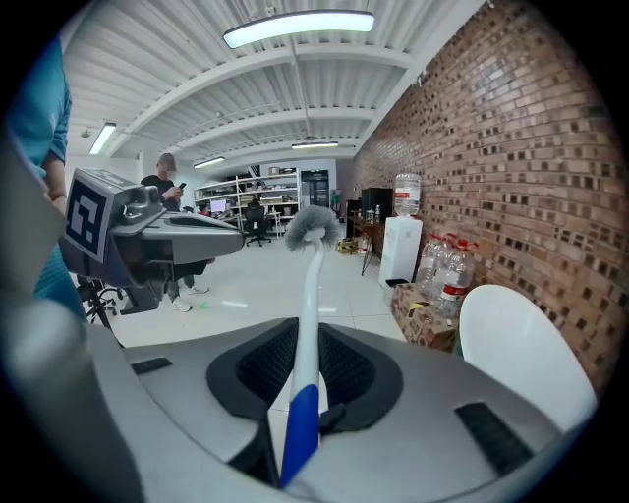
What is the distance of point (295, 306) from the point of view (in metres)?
1.48

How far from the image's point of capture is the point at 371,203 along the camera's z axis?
212.0 cm

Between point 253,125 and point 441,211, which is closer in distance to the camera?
point 441,211

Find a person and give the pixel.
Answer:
[167,178]

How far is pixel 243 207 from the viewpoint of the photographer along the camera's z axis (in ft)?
14.65

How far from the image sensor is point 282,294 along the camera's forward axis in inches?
66.76

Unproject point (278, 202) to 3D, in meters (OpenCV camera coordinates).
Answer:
(-0.984, -1.279, 4.411)

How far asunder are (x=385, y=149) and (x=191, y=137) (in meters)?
4.38

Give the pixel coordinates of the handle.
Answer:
(308, 325)

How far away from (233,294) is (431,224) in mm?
2369

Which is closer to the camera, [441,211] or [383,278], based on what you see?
[441,211]

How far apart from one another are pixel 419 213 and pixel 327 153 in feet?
12.84

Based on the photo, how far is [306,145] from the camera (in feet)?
11.25

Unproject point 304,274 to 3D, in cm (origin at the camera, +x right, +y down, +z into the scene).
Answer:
(-9.7, 44.4, 215.9)

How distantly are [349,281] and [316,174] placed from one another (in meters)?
4.64

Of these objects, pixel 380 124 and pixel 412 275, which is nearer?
pixel 412 275

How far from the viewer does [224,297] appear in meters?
1.60

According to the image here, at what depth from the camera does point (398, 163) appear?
178.6 cm

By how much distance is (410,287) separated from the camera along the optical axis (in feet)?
3.83
